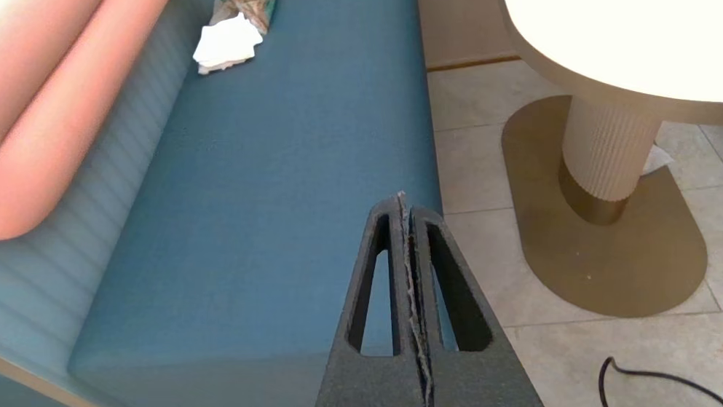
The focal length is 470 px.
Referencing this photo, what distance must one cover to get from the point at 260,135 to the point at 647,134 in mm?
752

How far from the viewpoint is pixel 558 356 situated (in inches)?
37.37

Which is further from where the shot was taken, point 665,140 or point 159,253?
point 665,140

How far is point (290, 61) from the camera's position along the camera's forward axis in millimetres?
1037

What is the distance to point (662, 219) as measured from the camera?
110.5cm

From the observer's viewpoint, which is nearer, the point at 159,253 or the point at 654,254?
the point at 159,253

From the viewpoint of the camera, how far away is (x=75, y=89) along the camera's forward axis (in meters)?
0.731

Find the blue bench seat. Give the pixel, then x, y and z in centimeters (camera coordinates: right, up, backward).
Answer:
(270, 183), at (-15.5, 3.4, -80.8)

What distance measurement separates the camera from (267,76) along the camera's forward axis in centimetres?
101.8

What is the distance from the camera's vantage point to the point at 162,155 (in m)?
0.924

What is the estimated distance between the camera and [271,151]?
33.89 inches

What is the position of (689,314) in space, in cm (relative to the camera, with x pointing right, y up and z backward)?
(67.5, -22.8, -95.8)

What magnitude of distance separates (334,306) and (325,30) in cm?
69.3

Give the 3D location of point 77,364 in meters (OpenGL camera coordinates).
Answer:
(-0.425, -0.240, -0.685)

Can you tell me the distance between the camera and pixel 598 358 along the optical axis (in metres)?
0.932

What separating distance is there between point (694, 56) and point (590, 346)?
28.73 inches

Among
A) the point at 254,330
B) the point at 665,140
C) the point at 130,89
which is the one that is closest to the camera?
the point at 254,330

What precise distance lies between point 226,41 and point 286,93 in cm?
25.3
